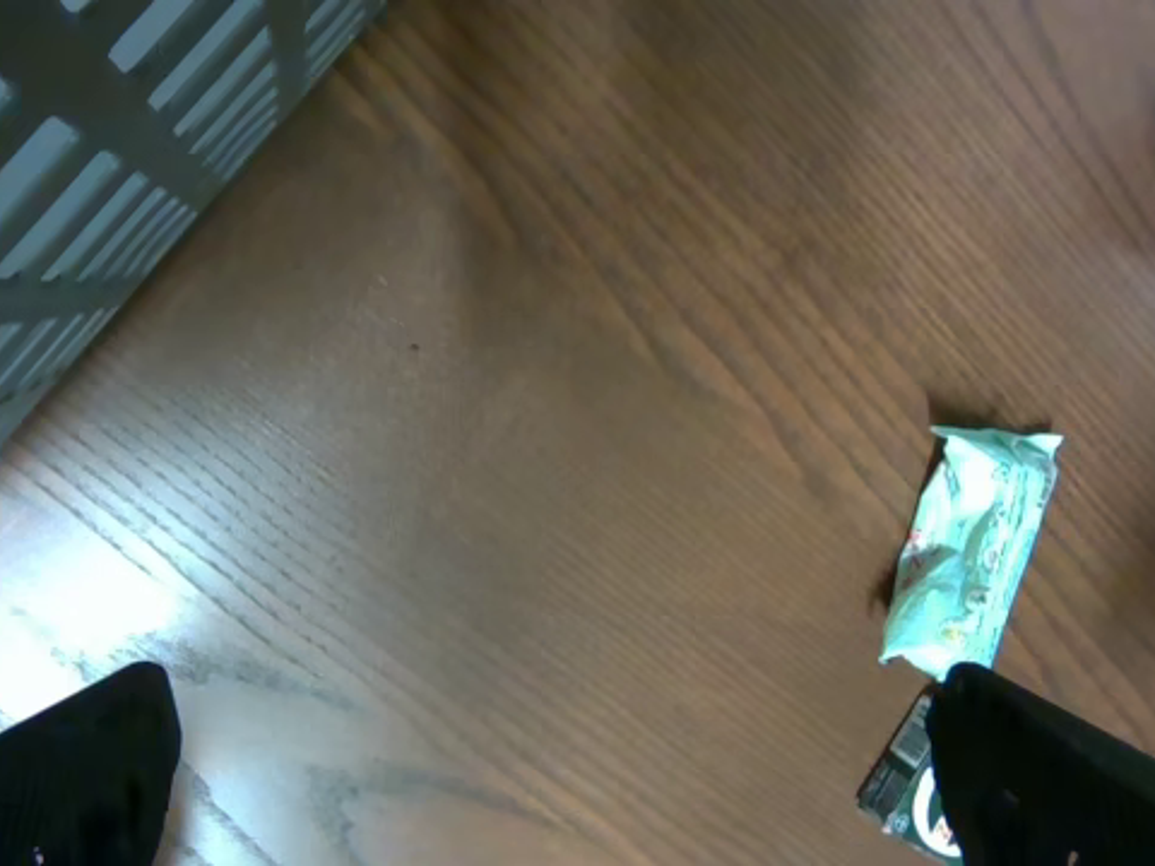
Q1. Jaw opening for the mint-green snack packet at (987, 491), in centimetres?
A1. 4.9 centimetres

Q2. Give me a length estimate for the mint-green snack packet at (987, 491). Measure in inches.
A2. 4.4 inches

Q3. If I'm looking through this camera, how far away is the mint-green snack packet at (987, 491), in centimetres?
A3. 33.3 centimetres

